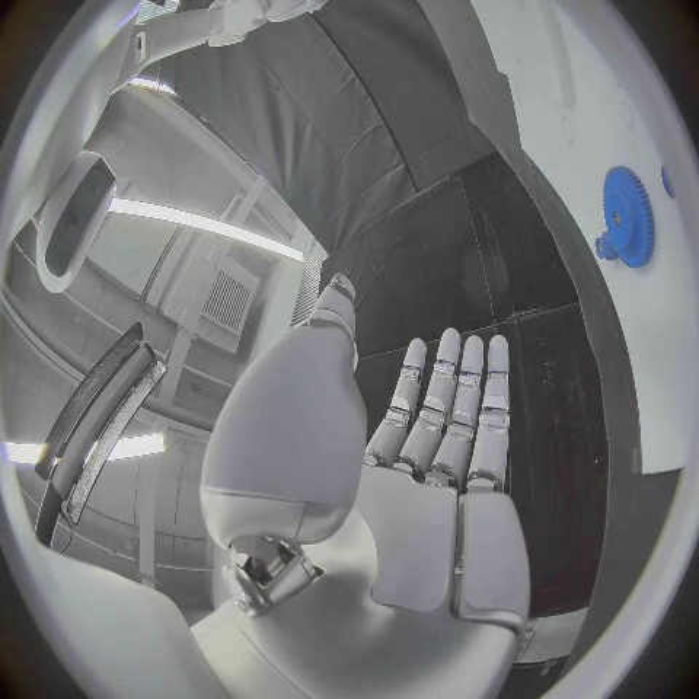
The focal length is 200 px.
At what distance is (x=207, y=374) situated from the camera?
1.499 m

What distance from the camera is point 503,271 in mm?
547

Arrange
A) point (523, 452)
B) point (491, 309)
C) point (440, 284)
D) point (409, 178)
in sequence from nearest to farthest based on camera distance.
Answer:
point (523, 452), point (491, 309), point (440, 284), point (409, 178)

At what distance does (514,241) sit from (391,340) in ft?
1.815

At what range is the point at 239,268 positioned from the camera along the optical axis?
1.704 m

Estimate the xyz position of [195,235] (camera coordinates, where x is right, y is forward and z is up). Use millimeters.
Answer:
(-1522, 1469, 892)

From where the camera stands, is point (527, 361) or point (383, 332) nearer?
point (527, 361)

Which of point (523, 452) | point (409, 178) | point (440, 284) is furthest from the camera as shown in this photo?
point (409, 178)

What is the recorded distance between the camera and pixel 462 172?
696 millimetres

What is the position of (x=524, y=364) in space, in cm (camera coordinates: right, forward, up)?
(52.1, 47.5, -3.6)

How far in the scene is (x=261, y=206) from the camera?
80.31 inches

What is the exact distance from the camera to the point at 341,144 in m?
0.770

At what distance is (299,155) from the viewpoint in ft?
2.677

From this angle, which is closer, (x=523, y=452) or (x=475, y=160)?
(x=523, y=452)

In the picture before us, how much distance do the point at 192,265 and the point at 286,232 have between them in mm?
1189

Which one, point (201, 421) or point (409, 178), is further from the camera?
point (201, 421)

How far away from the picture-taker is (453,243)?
68.5 cm

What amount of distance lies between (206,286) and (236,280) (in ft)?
1.102

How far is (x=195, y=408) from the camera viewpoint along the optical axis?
1378 millimetres

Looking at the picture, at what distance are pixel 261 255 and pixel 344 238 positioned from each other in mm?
1296

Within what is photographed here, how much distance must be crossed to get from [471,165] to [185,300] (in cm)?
212.1

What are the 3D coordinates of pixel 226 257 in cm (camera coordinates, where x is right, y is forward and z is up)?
(-118.7, 158.9, 70.0)

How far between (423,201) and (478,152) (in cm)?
33.6
